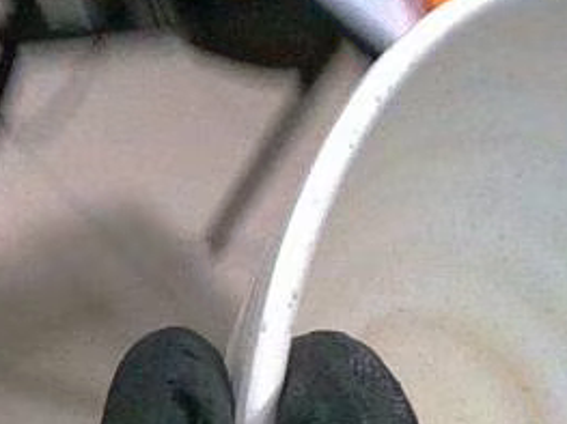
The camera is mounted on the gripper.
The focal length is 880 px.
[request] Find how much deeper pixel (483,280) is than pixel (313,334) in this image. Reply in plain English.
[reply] It's 0.074 m farther away.
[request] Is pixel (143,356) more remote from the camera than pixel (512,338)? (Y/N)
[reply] N
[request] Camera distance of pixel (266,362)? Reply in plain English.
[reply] Depth: 0.081 m.
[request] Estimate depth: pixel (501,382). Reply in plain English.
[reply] Approximately 0.163 m.
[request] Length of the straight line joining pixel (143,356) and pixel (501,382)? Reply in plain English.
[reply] The distance is about 0.101 m.
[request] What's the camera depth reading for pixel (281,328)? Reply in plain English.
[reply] About 0.084 m.
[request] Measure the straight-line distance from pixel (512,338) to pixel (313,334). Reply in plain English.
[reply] Best guess: 0.088 m.
